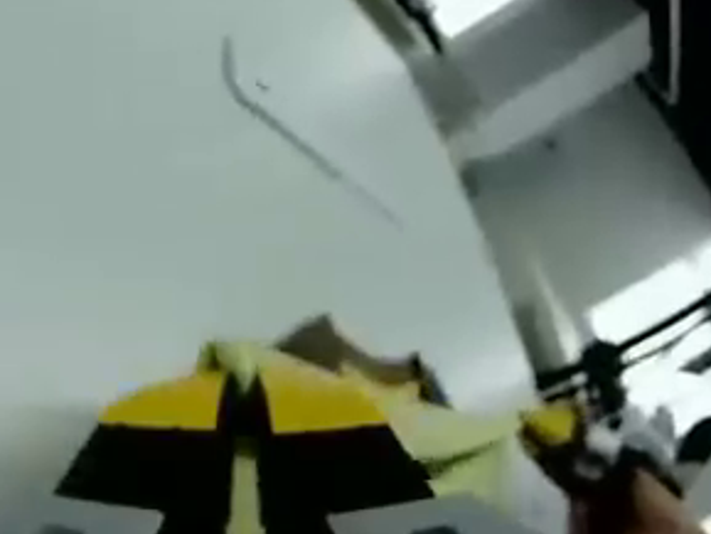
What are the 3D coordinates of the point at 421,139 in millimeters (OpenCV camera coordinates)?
(112, -204, 836)

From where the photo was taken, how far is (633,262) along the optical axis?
4265mm

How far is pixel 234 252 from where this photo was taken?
221mm

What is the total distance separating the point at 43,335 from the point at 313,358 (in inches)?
5.18

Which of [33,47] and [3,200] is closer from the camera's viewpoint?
[3,200]

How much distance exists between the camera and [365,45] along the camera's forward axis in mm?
796

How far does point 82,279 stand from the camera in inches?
5.52

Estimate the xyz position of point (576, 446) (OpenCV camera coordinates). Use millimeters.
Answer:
(196, 161, 408)

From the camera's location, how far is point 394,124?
67.1 cm

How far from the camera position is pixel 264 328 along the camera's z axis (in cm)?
21.9

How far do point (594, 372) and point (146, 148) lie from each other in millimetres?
996

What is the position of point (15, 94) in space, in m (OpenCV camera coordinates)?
(-0.108, -0.052, 0.136)

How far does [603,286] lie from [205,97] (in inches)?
185.11

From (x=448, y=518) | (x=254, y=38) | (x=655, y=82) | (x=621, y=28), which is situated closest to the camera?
(x=448, y=518)

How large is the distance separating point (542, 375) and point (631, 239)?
153.09 inches

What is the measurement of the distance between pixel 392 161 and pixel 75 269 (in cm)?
45.5

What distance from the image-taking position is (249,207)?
0.249 meters

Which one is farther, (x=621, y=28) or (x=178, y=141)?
(x=621, y=28)

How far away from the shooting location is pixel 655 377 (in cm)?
368.1

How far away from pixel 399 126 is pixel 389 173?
7.28 inches

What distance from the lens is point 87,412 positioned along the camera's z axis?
125mm

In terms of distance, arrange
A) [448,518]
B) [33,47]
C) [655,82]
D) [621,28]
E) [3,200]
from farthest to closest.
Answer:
[655,82], [621,28], [33,47], [3,200], [448,518]
